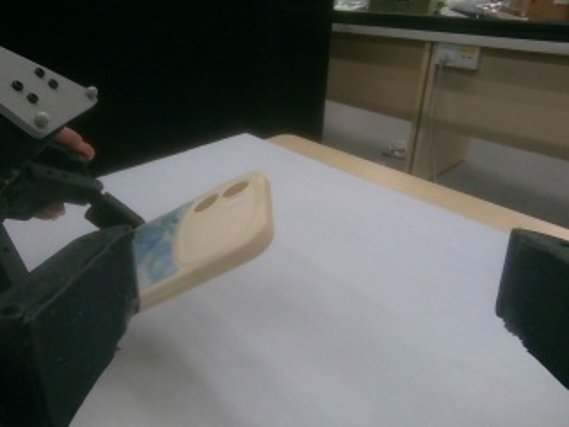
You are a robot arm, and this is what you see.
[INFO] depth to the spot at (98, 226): 0.271 m
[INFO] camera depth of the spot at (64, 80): 0.195 m
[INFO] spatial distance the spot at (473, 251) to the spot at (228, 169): 0.327 m
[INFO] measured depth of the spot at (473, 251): 0.381 m
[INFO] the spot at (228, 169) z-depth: 0.544 m
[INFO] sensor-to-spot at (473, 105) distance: 1.566 m
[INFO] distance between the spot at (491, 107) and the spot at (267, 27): 0.929 m
